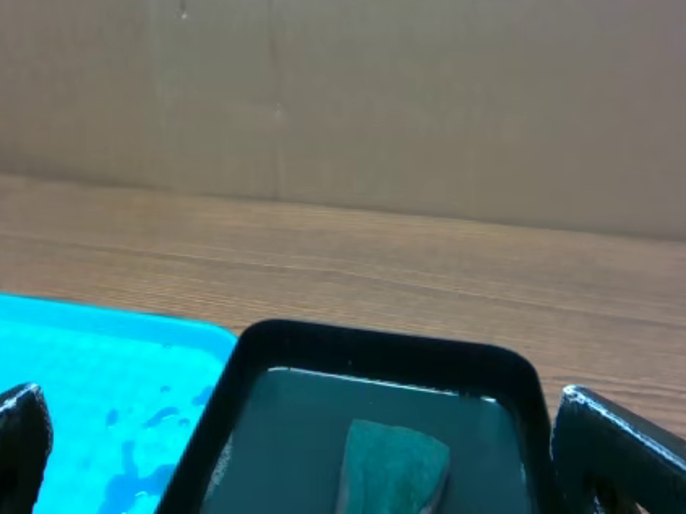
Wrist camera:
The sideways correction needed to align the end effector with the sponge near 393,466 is 1.8 inches to the right.
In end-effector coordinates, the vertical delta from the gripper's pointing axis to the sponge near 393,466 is 5.9 inches down.
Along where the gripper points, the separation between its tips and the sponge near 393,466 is 4.6 inches.
